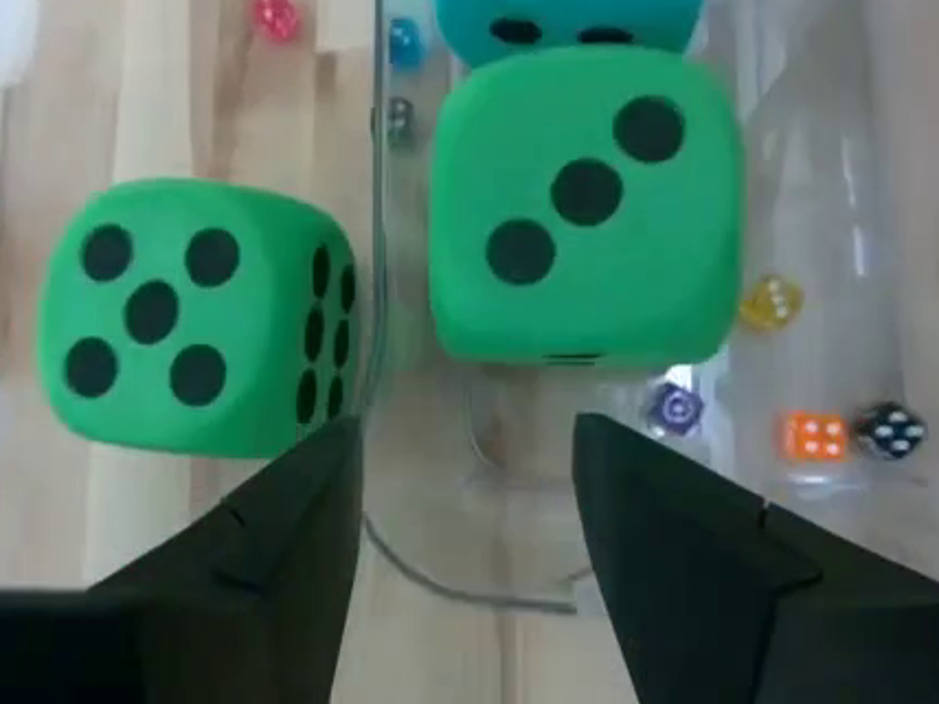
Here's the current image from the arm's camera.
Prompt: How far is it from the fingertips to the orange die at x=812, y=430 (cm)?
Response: Close to 17.3 cm.

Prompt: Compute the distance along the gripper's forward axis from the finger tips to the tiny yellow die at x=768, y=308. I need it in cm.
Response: 12.0 cm or so.

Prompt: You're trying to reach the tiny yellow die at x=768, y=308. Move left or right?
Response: The tiny yellow die at x=768, y=308? right.

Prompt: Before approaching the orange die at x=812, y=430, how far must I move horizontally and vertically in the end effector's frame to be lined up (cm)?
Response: Move 12.2 cm right and 5.9 cm down.

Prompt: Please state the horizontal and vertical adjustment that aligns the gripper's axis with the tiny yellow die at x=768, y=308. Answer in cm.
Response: Shift 10.6 cm right and 2.0 cm down.

